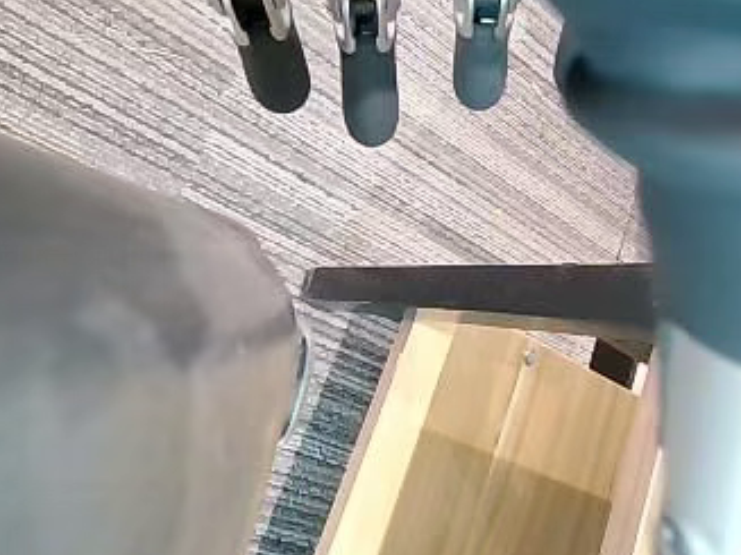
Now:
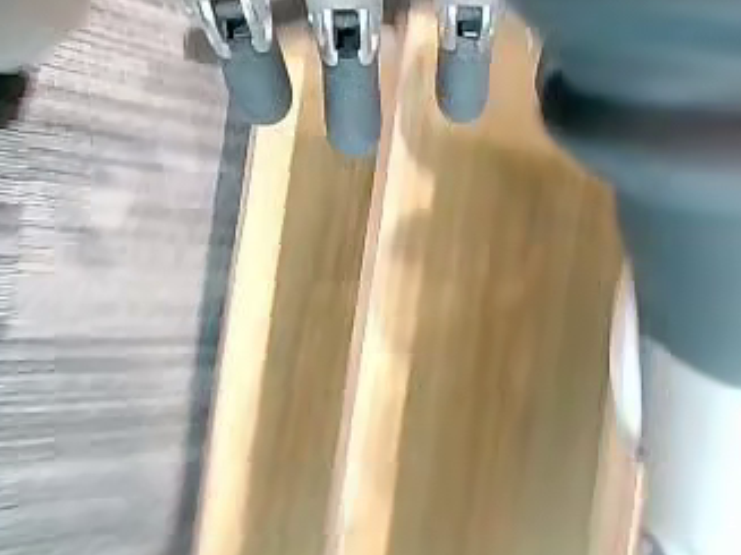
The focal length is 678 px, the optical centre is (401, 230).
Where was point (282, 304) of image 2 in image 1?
out of view
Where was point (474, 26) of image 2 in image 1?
moved
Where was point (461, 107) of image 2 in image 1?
moved
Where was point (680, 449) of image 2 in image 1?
on the gripper
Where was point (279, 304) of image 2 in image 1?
out of view
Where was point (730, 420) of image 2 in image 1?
on the gripper
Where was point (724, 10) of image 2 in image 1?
on the gripper
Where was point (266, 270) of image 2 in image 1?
out of view
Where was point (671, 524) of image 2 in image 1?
on the gripper
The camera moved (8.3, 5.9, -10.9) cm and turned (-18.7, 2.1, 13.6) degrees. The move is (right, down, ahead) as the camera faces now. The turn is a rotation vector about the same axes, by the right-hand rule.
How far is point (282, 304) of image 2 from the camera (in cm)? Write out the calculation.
In image 1: out of view, so can't triangulate
Estimated depth ≈ 50.1 cm
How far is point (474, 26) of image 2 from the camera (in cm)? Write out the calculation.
In image 1: it moved, so can't triangulate
Estimated depth ≈ 14.1 cm
